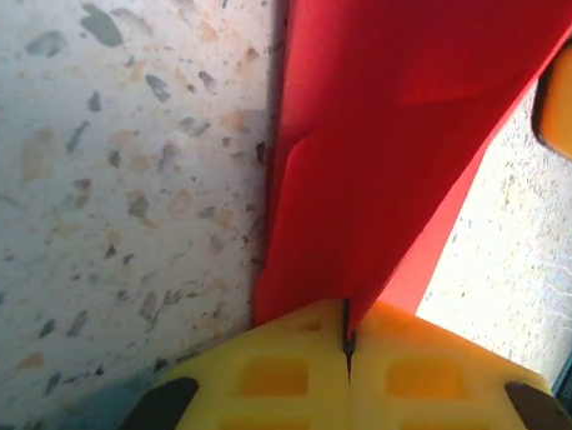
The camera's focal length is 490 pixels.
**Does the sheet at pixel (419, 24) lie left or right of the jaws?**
right

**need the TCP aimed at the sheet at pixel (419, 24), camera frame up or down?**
up

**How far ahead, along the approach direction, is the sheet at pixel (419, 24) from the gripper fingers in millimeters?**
8

